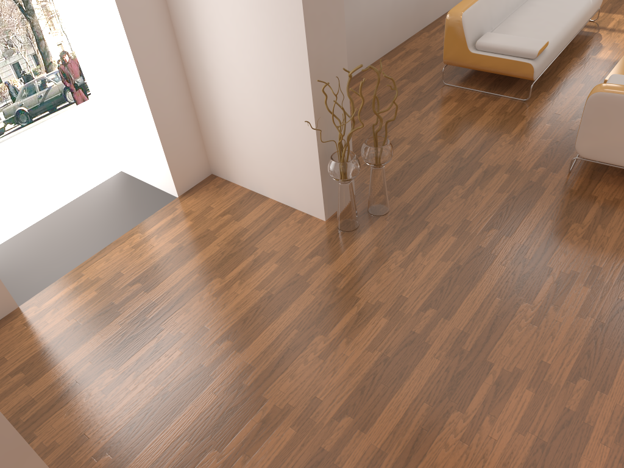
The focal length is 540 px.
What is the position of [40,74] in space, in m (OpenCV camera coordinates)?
(-2.53, -1.49, 5.03)

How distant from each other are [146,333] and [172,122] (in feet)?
4.95

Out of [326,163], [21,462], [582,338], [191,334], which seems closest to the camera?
[21,462]

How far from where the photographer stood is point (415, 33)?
598 centimetres

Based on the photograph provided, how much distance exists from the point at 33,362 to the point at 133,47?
1935mm

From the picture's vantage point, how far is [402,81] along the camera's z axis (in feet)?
16.8

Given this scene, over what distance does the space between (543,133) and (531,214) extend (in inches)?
41.2

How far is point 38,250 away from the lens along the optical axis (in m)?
4.09

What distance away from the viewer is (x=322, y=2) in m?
2.85

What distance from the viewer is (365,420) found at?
99.2 inches

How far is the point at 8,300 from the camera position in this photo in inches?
128

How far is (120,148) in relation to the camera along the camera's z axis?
13.8 feet

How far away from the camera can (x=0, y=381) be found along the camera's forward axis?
2.90 metres

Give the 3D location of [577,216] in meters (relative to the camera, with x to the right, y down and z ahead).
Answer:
(1.69, -0.11, 3.45)

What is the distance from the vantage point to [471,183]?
12.5 ft

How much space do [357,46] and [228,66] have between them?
2190 mm

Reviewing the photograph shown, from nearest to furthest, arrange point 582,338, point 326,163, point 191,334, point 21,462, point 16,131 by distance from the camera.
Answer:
point 21,462 < point 582,338 < point 191,334 < point 326,163 < point 16,131

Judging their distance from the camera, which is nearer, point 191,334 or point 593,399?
point 593,399

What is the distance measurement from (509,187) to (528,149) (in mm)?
526

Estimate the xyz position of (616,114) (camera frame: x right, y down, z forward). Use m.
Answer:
(1.88, -0.74, 3.34)

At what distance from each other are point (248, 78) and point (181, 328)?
1.55 metres

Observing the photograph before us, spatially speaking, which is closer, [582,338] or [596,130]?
[582,338]
